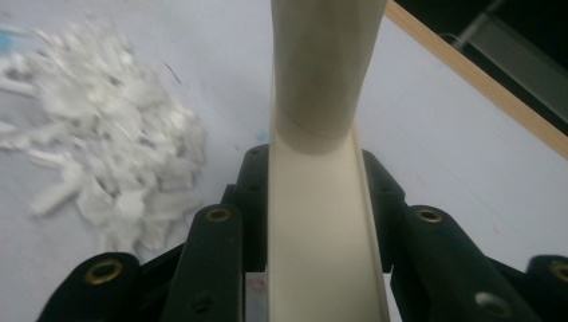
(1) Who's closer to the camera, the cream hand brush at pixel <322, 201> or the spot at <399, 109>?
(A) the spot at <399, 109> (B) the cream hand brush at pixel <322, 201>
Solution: B
